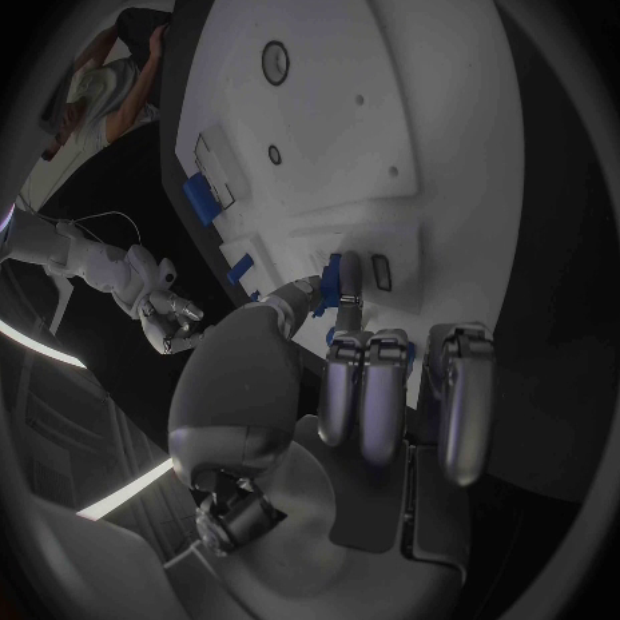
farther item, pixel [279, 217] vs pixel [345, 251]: Pixel [279, 217].
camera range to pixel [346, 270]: 4.6 in.
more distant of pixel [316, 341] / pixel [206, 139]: Pixel [316, 341].
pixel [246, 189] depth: 6.4 in.
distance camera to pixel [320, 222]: 5.3 in.
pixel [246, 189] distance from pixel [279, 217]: 1.8 in.
